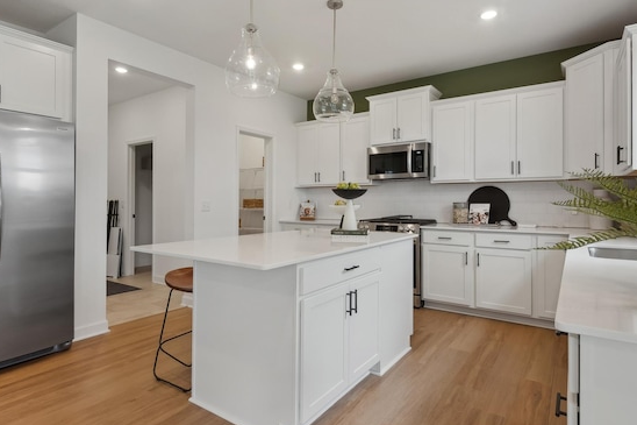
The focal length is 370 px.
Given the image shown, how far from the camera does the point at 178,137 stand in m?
5.13

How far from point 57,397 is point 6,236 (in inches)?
44.8

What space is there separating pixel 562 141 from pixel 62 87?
4.49 m

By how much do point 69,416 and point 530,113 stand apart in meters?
4.40

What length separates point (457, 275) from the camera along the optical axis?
385 centimetres

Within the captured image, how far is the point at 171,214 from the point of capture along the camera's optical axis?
5.24m

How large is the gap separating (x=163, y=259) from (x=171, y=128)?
1.86 meters

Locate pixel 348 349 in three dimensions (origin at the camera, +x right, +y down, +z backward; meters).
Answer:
(0.17, 0.79, -2.16)

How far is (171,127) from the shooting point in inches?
205

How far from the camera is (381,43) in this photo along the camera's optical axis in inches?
143

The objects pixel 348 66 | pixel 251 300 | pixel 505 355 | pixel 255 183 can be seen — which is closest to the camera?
pixel 251 300

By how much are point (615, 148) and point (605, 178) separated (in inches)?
100

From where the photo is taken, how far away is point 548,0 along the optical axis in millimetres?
2826

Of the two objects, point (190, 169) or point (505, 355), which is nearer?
point (505, 355)

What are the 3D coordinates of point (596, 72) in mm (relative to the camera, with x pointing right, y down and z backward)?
(2395, -1203, -3139)

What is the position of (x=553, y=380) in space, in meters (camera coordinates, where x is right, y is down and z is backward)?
(1.54, 1.09, -2.45)

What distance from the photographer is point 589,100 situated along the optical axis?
322 cm

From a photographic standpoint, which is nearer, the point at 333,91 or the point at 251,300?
the point at 251,300

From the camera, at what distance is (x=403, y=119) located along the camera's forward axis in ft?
14.4

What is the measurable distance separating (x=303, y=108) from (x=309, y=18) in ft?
8.43

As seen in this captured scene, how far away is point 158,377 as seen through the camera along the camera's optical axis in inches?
97.6

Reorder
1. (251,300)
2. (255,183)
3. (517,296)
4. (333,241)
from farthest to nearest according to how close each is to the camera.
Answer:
(255,183)
(517,296)
(333,241)
(251,300)

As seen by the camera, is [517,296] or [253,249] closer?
[253,249]
